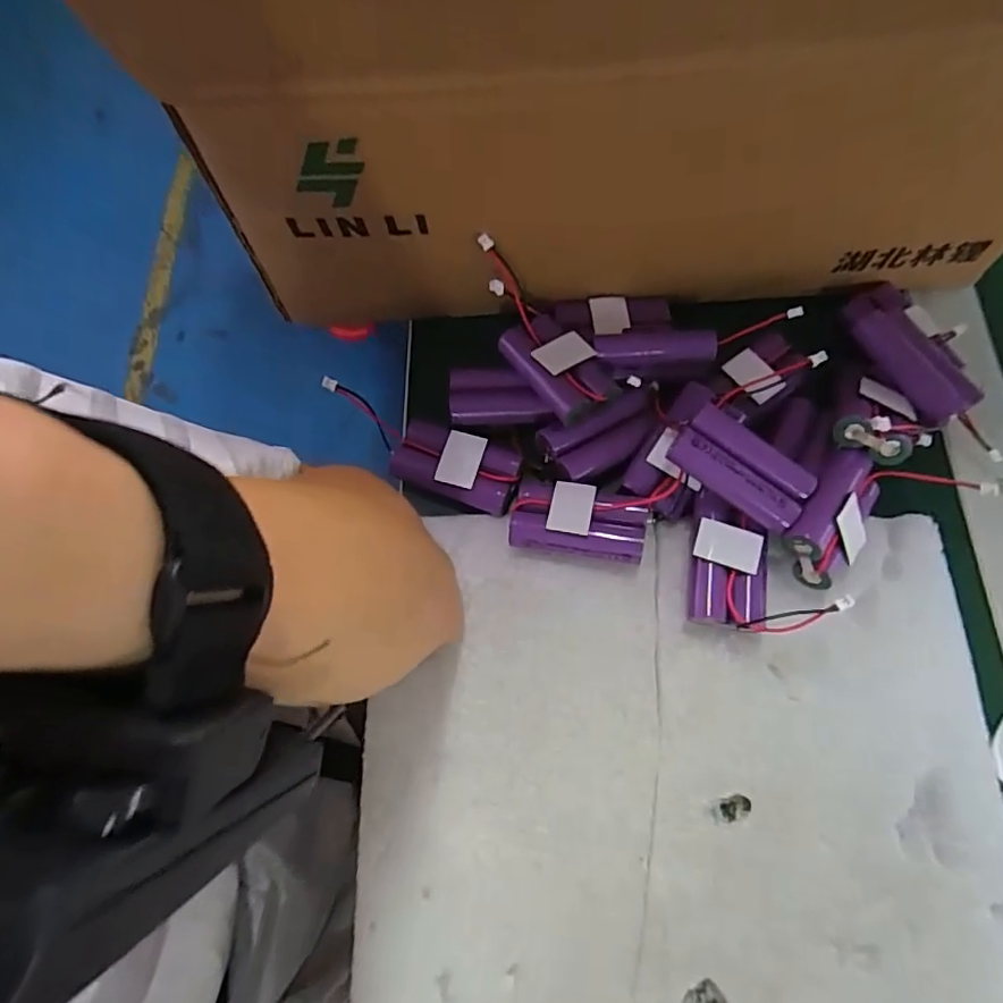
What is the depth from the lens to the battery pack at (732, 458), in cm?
30.9
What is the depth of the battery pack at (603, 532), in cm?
32.4
